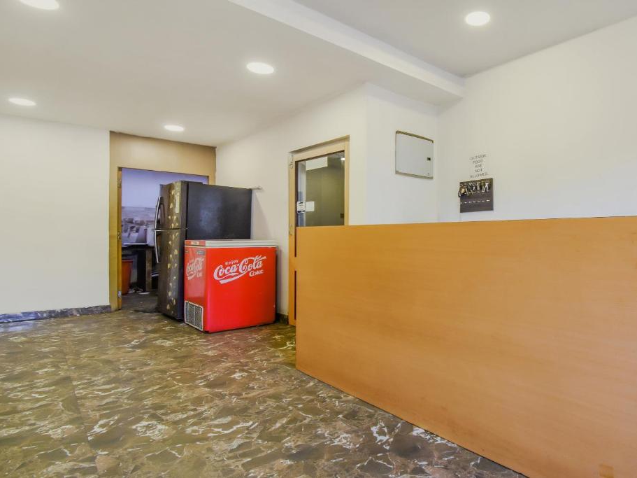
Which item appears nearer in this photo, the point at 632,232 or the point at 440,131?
the point at 632,232

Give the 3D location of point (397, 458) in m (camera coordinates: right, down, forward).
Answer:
(0.33, 0.93, 1.58)

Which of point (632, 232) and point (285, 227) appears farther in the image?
point (285, 227)

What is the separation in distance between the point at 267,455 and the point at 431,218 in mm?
2757

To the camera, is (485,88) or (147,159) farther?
(147,159)

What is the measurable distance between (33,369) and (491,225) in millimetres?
3102

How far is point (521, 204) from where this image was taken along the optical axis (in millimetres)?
3118

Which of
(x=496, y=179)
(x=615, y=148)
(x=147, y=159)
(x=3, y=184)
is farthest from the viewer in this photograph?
(x=147, y=159)

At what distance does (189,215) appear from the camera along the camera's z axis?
4246mm

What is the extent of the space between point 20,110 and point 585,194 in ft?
18.0

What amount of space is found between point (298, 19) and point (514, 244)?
1964 millimetres

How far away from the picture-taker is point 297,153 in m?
4.08

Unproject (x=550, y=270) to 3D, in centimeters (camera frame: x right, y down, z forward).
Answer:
(86, 12, 139)

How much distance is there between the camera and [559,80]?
2.90 m

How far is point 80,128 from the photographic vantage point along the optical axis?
4601 mm

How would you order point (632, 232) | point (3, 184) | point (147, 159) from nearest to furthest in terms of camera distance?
point (632, 232) < point (3, 184) < point (147, 159)

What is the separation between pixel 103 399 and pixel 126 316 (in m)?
2.57

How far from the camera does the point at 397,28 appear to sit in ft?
8.87

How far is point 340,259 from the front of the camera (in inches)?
88.5

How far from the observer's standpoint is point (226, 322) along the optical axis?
3.78m

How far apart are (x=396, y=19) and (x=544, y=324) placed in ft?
7.29

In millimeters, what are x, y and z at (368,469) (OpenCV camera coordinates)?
(203, 934, 1508)

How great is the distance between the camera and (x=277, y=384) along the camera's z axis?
7.72 ft
